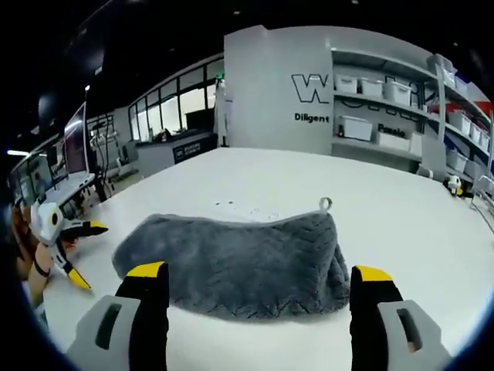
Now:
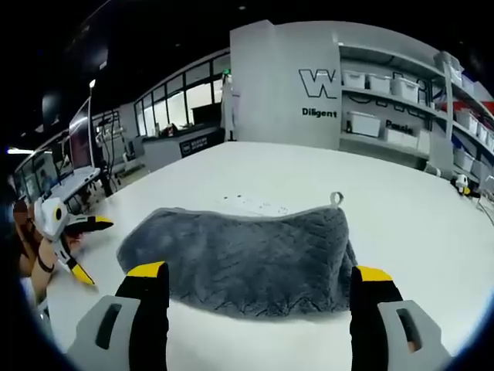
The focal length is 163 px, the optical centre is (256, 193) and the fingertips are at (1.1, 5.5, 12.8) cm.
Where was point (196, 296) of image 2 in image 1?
[189, 299]
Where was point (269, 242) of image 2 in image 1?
[259, 247]
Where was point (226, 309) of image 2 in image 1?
[218, 312]
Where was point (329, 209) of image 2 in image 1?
[318, 214]
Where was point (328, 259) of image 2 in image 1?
[316, 263]
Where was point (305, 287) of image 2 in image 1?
[293, 290]
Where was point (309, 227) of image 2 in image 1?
[298, 232]
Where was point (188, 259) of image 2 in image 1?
[181, 264]
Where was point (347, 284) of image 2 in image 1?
[336, 286]
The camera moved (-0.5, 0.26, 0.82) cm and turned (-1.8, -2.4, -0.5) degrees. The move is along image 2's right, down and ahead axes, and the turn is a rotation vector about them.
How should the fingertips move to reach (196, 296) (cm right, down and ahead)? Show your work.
Match in image 1: (189, 299)
Lens distortion: too large to triangulate
Depth ≈ 15.7 cm
Right of the camera ≈ -7.2 cm
Down from the camera ≈ 12.3 cm
Offset = (right, down, depth) - fingertips = (-7.2, 12.3, 15.7) - (1.1, 5.5, 12.8) = (-8.3, 6.8, 2.9) cm
Would the fingertips close on that exact spot? no
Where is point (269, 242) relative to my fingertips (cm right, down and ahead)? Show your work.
Match in image 1: (259, 247)
Lens distortion: small
With the camera's turn undone = (259, 247) rotated by (1.8, 2.4, 0.5) degrees = (265, 242)
Shift in x = 265 - 269 = -4 px, too small to triangulate
Depth ≈ 22.6 cm
Right of the camera ≈ 1.8 cm
Down from the camera ≈ 7.0 cm
Offset = (right, down, depth) - fingertips = (1.8, 7.0, 22.6) - (1.1, 5.5, 12.8) = (0.7, 1.5, 9.8) cm
Would the fingertips close on that exact spot? no
